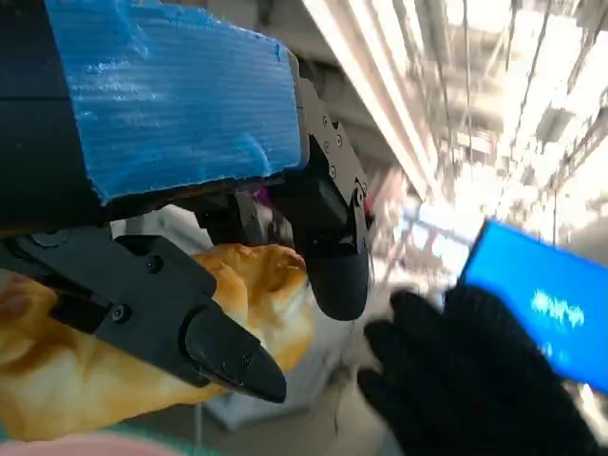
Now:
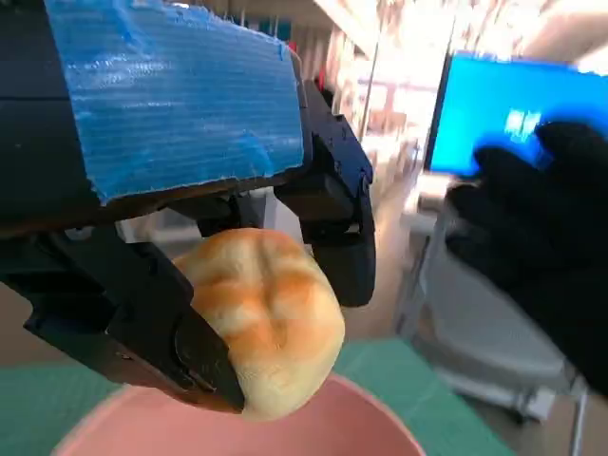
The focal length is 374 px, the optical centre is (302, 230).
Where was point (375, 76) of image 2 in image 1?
[421, 216]
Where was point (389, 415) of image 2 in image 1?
out of view
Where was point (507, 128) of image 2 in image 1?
[534, 307]
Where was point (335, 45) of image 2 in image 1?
[392, 180]
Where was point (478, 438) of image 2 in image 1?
out of view
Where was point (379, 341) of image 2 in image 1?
out of view
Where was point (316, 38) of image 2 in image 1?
[376, 168]
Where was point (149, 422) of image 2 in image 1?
out of view
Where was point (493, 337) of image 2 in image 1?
out of view
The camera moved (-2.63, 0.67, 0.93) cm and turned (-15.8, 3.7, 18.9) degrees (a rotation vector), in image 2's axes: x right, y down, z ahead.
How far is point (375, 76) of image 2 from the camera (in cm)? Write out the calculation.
Match in image 1: (421, 216)
Lens distortion: small
With the camera's turn undone = (421, 216) rotated by (15.8, -3.7, -18.9) degrees = (373, 75)
Parallax in x = 373 − 375 = -2 px, too small to triangulate
Estimated depth ≈ 467.0 cm
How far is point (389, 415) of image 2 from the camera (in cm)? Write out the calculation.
Match in image 1: out of view, so can't triangulate
Estimated depth ≈ 24.1 cm
